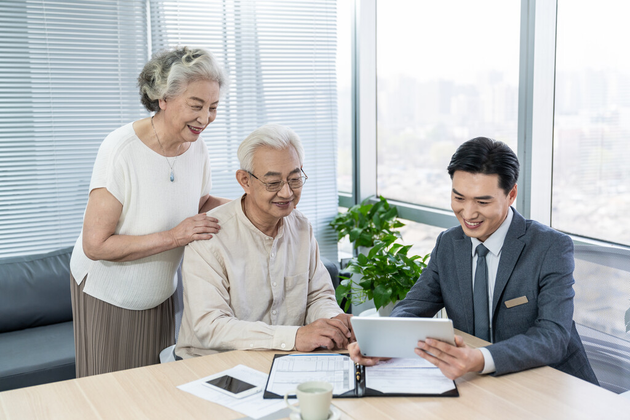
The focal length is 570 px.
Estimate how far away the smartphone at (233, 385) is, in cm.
151.4
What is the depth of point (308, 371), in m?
1.591
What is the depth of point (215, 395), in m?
1.456
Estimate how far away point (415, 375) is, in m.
1.537
